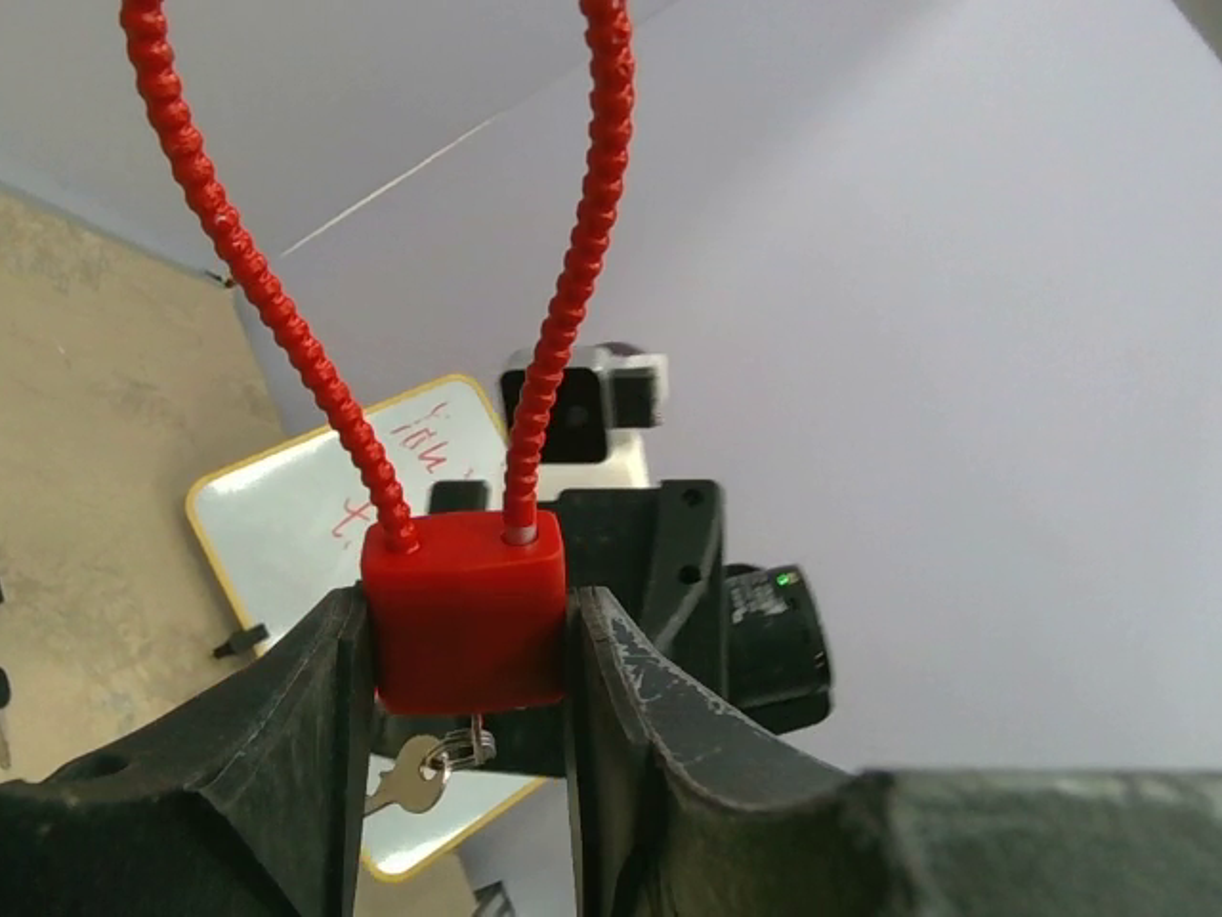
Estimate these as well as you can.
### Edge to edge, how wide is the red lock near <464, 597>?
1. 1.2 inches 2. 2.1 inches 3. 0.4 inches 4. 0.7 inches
1

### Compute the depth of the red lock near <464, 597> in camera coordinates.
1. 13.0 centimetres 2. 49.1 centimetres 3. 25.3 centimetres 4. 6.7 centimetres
1

